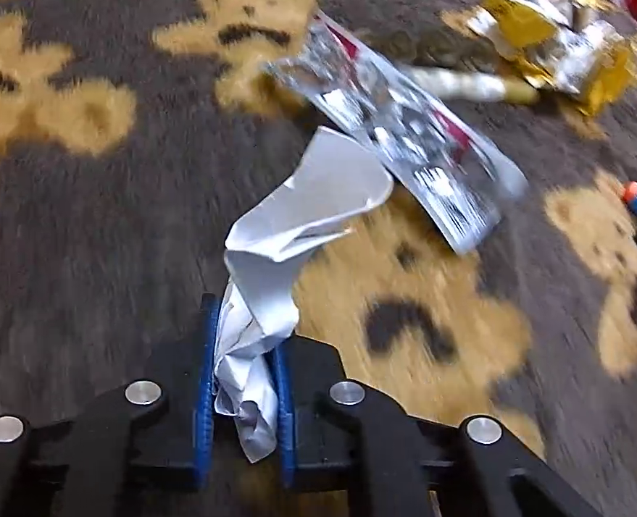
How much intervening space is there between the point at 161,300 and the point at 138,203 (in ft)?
0.115

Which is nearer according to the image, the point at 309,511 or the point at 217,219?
the point at 309,511

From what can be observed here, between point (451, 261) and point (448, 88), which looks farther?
point (448, 88)

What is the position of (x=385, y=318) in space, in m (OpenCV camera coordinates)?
(0.021, 0.018, 0.136)

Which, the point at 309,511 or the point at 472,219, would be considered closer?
the point at 309,511

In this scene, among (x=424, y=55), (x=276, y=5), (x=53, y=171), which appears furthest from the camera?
(x=276, y=5)

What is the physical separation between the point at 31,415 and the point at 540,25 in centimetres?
26.7

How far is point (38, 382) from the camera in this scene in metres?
0.101

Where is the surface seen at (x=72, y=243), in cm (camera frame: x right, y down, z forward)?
(-7.5, -0.3, 12.3)

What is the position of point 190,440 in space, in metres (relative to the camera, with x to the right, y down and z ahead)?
(-0.020, 0.031, 0.068)

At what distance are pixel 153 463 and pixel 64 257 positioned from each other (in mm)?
84

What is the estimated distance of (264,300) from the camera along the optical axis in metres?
0.094

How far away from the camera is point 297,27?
20.3cm

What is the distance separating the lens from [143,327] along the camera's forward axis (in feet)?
0.382

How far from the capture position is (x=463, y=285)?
0.148 m

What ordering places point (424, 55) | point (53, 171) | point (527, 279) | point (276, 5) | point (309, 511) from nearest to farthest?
1. point (309, 511)
2. point (53, 171)
3. point (527, 279)
4. point (424, 55)
5. point (276, 5)

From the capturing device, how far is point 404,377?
0.128 m

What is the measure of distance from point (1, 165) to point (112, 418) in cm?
11.6

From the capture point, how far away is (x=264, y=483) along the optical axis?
0.105 m

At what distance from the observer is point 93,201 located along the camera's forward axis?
131 millimetres

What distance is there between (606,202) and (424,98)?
11.7cm

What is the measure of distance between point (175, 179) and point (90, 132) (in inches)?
1.58

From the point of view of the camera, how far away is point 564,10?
0.197m
